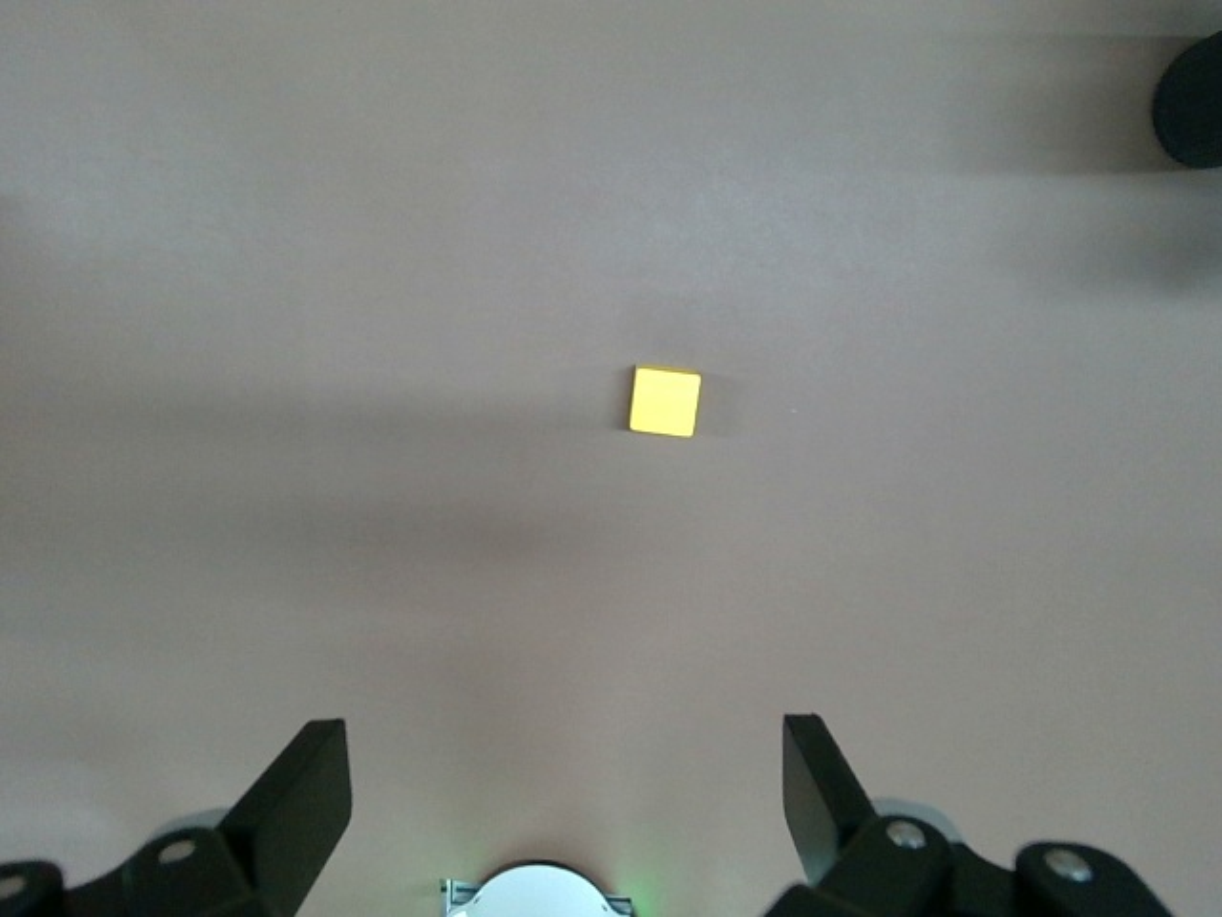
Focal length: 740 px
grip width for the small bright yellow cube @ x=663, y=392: 0.053 m
